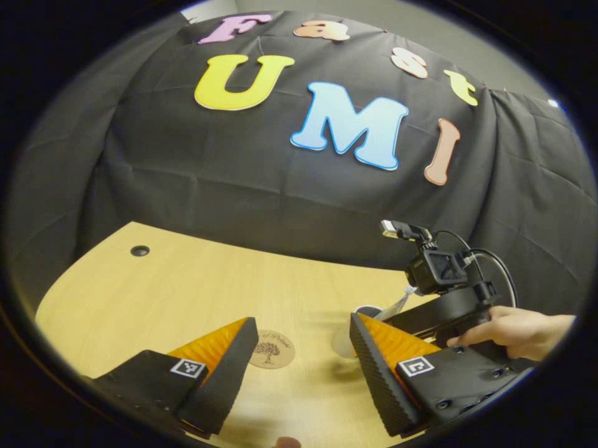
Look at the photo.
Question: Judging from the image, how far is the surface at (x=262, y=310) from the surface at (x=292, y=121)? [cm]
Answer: About 70.9cm.

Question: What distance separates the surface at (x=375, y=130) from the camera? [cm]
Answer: About 66.1cm.

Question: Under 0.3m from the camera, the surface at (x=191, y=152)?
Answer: no

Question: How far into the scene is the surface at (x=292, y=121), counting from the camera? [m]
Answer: Close to 0.659m.

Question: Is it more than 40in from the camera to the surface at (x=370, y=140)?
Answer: no

